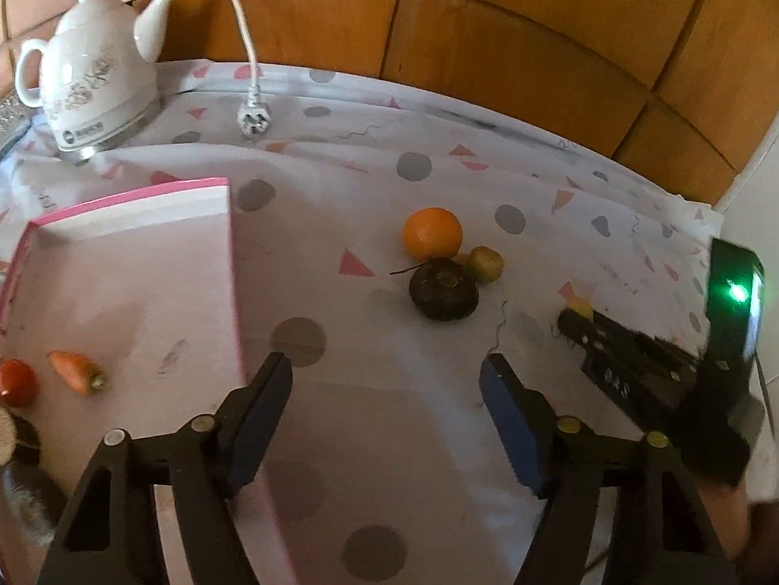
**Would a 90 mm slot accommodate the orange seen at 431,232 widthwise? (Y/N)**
Y.

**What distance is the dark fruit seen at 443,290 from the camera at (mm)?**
194

